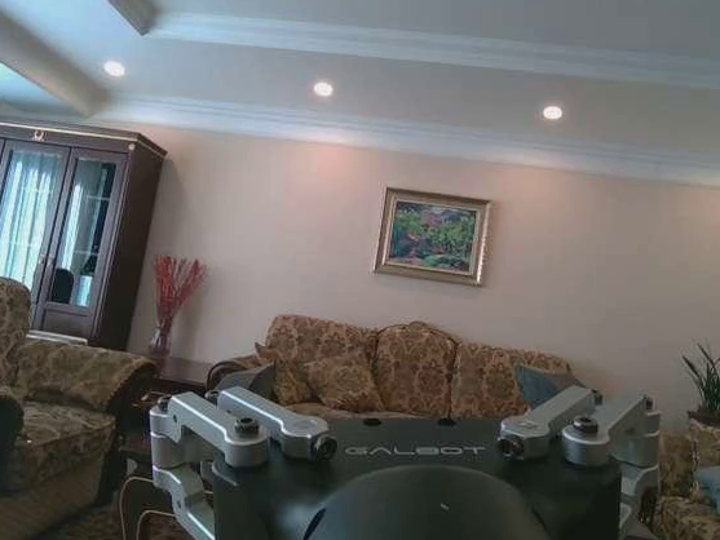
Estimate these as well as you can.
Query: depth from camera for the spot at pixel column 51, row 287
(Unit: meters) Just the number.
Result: 3.63
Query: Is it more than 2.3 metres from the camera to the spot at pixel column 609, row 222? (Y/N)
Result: Y
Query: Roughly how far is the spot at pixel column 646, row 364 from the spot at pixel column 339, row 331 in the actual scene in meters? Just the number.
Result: 2.17
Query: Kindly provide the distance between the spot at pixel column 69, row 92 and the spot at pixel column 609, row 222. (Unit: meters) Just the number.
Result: 4.19
